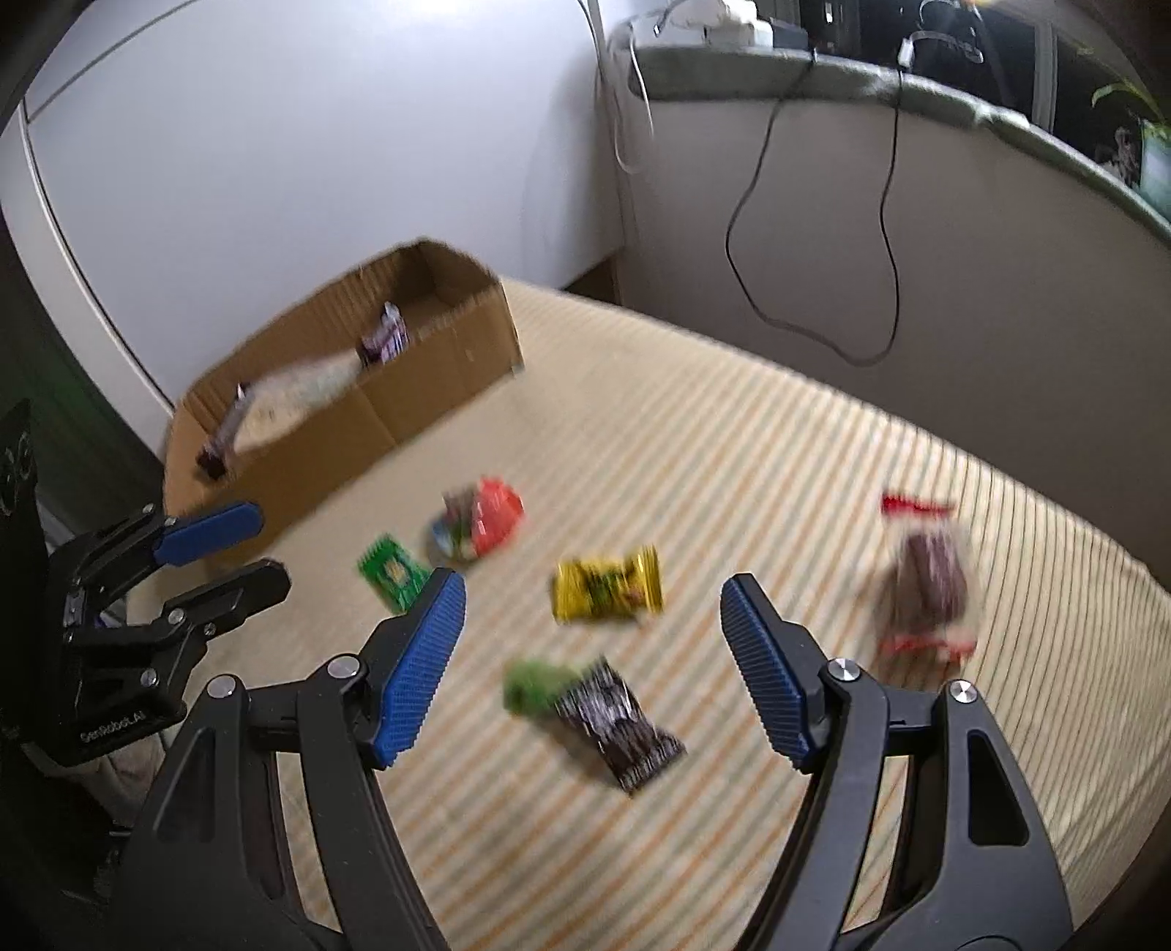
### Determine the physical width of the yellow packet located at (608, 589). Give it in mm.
27 mm

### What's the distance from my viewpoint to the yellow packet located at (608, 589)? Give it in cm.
18.2 cm

